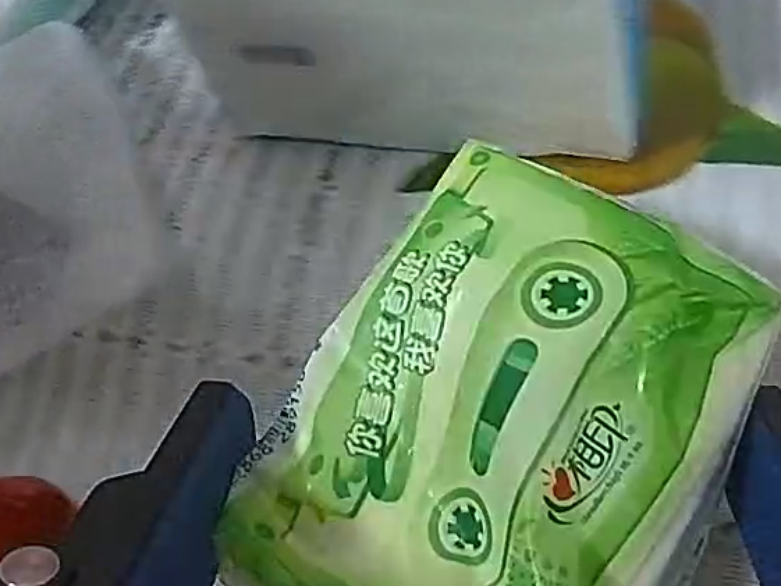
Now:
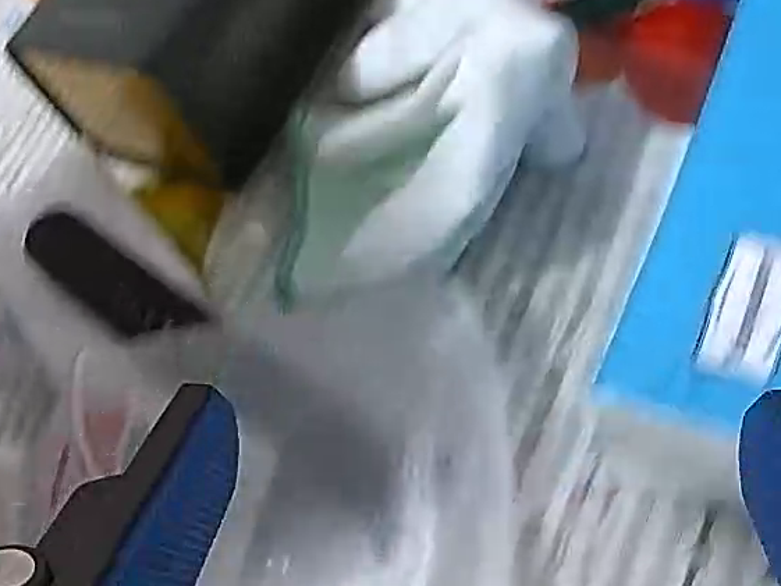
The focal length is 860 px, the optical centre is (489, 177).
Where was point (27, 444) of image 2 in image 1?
out of view
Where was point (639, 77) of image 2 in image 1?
out of view
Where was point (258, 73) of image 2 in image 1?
out of view
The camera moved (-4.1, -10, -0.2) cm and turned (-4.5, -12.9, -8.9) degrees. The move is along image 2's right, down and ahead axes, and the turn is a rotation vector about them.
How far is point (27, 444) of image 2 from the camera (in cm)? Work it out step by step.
Match in image 1: out of view, so can't triangulate
Depth by eye ≈ 22.8 cm
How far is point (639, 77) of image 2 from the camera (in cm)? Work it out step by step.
Match in image 1: out of view, so can't triangulate
Depth by eye ≈ 26.3 cm
